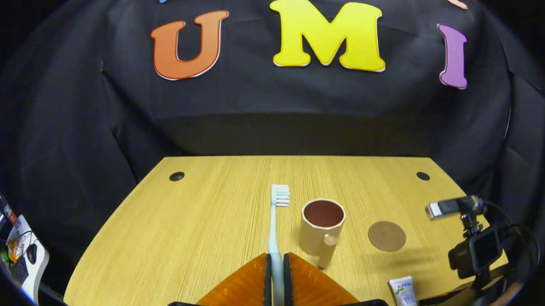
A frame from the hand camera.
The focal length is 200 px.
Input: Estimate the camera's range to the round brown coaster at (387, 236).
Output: 0.355 m
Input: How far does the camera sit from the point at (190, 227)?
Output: 0.401 m
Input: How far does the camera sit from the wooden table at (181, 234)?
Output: 0.379 m
